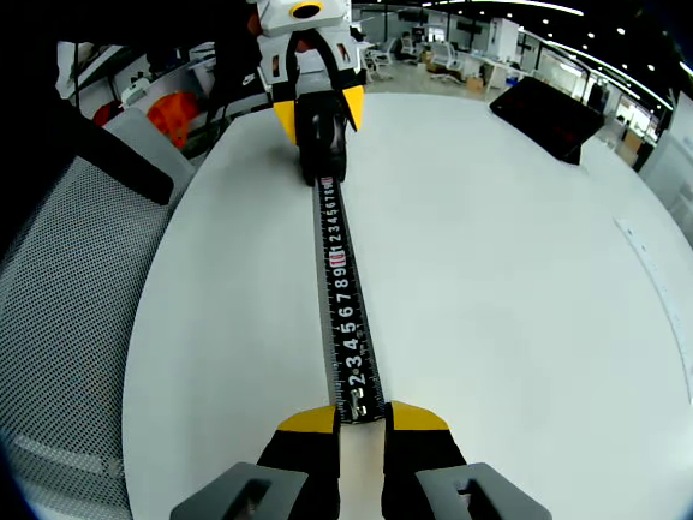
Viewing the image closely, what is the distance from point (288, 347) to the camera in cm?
14.6

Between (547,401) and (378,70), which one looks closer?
(547,401)

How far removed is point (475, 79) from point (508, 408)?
4533 mm

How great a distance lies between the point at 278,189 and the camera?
0.826ft

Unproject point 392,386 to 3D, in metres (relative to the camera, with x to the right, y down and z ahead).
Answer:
(0.025, 0.070, 0.127)

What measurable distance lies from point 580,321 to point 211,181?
417 millimetres

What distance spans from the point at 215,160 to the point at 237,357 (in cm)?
31.5

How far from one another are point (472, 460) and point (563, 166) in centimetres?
42.1

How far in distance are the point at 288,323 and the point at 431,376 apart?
93 millimetres

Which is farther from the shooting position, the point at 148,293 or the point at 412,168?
the point at 412,168

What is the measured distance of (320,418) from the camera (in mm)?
84

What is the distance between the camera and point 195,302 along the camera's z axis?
17.3cm

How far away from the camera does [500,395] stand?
0.372 feet

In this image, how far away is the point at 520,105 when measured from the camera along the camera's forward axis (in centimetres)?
36.4

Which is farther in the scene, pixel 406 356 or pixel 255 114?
pixel 255 114

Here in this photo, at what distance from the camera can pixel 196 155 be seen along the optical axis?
1194 millimetres

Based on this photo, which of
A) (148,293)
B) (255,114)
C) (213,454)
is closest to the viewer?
(213,454)

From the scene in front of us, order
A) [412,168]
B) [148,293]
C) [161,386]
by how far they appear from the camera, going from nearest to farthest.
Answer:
[161,386] < [148,293] < [412,168]

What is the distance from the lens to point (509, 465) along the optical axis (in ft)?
0.279

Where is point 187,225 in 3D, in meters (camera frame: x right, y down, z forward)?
(-0.171, -0.040, 0.235)

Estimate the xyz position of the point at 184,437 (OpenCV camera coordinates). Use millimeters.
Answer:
(-107, 109, 108)

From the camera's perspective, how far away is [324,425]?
0.256ft

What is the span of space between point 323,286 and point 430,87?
3.895 meters
